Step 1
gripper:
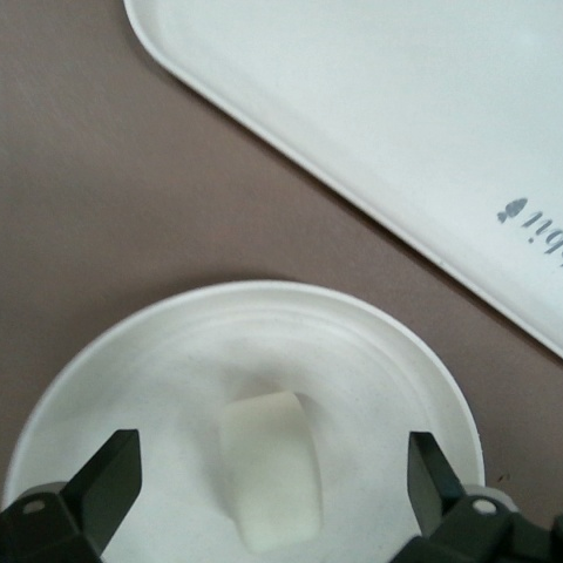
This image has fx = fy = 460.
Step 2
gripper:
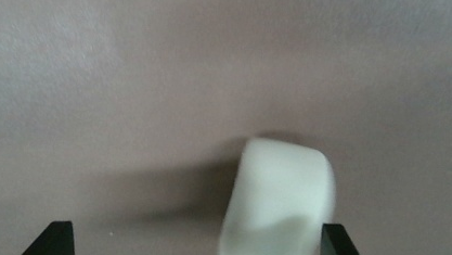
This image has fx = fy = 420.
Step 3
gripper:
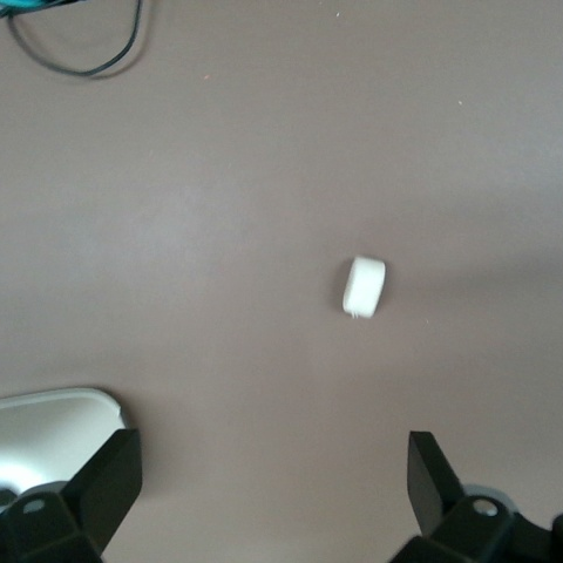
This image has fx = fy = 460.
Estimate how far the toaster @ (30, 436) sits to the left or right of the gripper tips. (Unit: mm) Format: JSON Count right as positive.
{"right_mm": -257}
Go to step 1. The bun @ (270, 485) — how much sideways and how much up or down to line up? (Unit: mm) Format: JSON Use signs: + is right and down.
{"right_mm": -2, "down_mm": 13}
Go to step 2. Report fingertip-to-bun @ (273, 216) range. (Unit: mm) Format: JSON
{"result_mm": 33}
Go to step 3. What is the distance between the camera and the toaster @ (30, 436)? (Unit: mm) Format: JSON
{"result_mm": 441}
